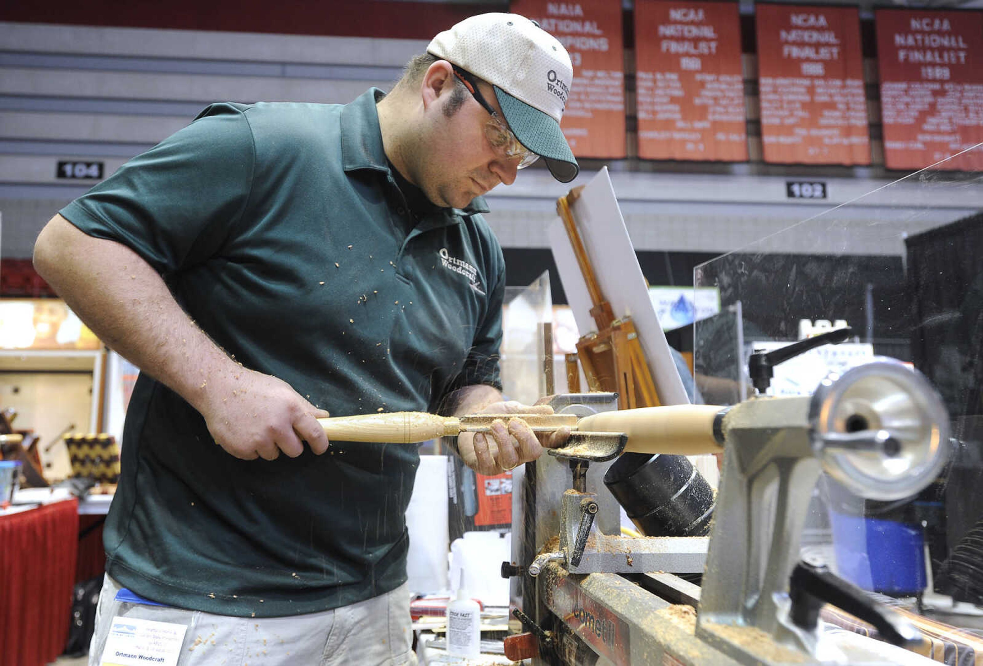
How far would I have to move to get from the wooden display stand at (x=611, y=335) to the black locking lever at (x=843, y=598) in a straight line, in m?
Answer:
0.94
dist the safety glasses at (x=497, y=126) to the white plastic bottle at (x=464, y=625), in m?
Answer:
0.91
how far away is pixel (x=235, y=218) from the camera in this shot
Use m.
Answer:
1.30
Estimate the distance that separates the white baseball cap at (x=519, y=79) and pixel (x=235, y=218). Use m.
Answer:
0.47
